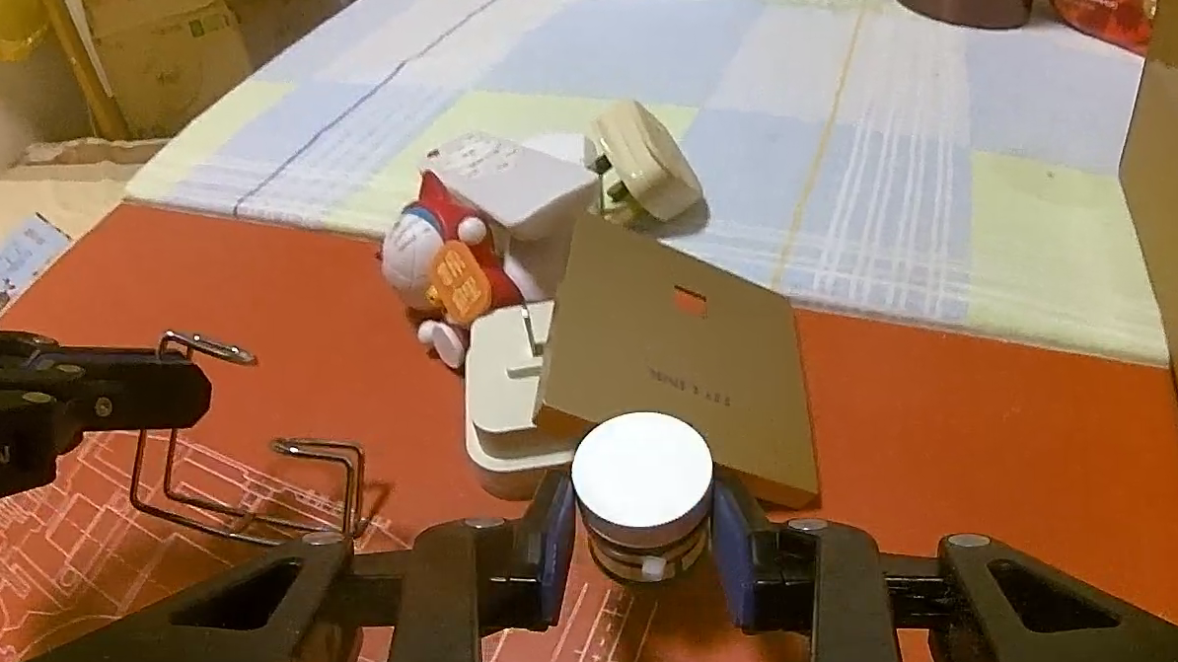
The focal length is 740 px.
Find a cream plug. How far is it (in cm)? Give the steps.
Pixel: (646, 167)
Edge pixels: (604, 108), (672, 221)
Apparent size = sqrt((672 - 604)**2 + (221 - 108)**2) = 132 px
Actual size ~ 5.7 cm
Depth = focal length * actual size / apparent size = 740 * 5.7 / 132 = 32.0 cm
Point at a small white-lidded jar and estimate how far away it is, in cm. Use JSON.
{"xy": [643, 492], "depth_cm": 13.6}
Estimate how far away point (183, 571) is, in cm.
20.4
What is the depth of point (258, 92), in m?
0.478
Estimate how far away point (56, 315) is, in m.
0.317
